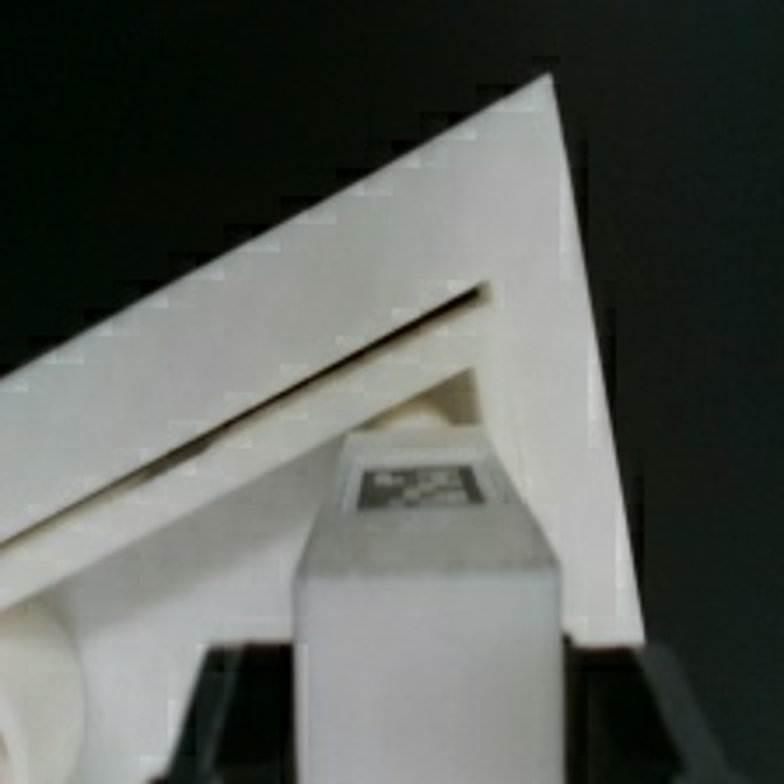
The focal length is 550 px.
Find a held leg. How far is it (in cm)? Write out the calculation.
Location: (428, 579)
Opposite edges: (295, 603), (558, 603)
Apparent size = 558 - 295 = 263 px
Actual size ~ 2.9 cm
Distance = focal length * actual size / apparent size = 550 * 2.9 / 263 = 6.1 cm
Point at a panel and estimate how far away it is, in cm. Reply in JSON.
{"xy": [316, 351], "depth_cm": 12.2}
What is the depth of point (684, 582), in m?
0.15
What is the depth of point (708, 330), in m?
0.15
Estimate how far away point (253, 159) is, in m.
0.15
